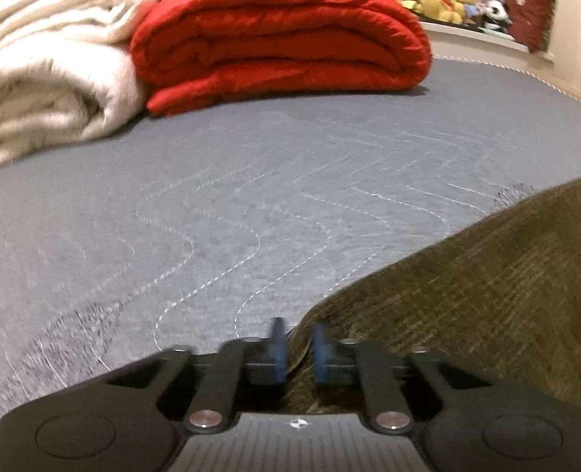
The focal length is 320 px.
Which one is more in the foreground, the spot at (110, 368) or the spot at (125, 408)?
The spot at (125, 408).
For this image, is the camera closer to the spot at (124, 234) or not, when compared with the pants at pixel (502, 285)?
No.
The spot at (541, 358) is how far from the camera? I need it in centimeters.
~13.4 centimetres.
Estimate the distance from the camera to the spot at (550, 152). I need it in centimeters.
~38.2 centimetres.
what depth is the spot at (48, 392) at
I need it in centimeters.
~14.7 centimetres.
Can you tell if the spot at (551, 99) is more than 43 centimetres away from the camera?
Yes.
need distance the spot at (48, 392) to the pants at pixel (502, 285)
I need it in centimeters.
~31.9 centimetres.
